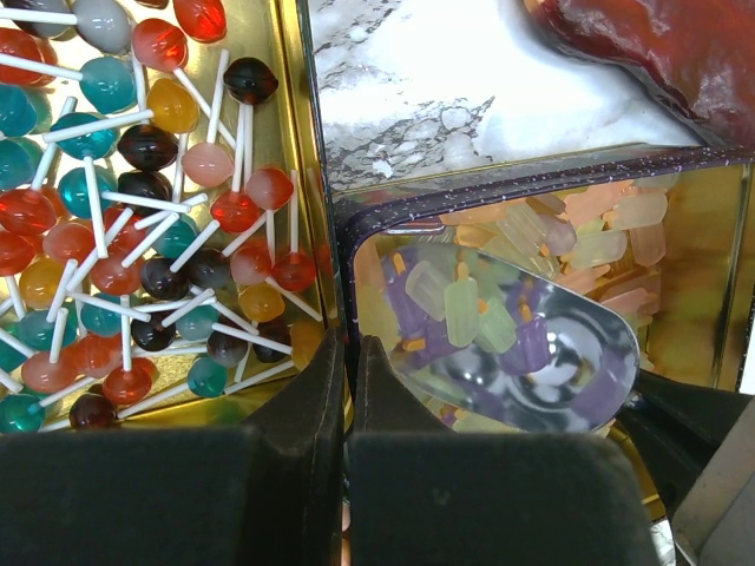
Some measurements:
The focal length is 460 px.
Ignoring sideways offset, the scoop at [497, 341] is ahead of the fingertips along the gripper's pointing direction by 1.7 centimeters.
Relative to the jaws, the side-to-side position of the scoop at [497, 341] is 5.1 centimeters right.
